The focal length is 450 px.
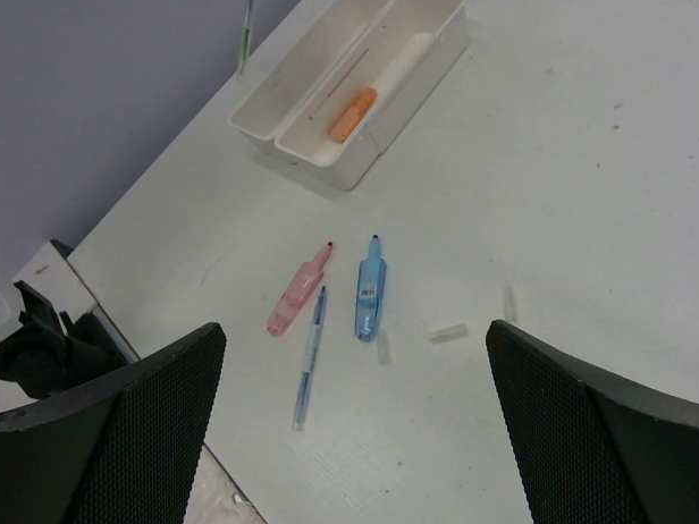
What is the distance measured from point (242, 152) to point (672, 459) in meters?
0.630

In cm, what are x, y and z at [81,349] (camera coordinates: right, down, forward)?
(-28.7, 9.4, 47.8)

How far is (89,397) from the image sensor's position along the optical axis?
0.088 meters

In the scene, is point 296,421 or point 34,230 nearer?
point 296,421

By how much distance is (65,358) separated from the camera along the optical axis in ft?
1.490

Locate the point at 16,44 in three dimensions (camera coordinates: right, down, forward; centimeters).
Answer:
(-41.6, -27.2, 56.6)

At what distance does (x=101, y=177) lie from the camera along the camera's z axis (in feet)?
2.323

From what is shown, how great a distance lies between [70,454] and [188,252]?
0.535m

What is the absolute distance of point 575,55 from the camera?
48.6 cm

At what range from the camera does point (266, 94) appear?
591 mm

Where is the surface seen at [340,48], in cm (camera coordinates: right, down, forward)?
(-1.2, -30.7, 64.2)

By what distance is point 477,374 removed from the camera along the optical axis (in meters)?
0.373

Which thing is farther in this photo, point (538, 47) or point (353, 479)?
point (538, 47)

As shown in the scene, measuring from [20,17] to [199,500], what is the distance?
23.79 inches

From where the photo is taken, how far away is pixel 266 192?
57.5 centimetres

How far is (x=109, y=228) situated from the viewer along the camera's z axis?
2.204ft

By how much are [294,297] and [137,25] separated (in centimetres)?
48.5

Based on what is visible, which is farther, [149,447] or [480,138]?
[480,138]

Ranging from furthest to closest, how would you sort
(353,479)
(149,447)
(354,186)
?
(354,186) > (353,479) > (149,447)

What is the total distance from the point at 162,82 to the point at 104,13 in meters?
0.116

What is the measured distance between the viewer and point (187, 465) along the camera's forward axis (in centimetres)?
11.9

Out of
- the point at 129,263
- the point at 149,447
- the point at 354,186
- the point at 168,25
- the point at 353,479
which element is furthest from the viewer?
the point at 168,25

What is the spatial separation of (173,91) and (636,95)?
0.647 meters
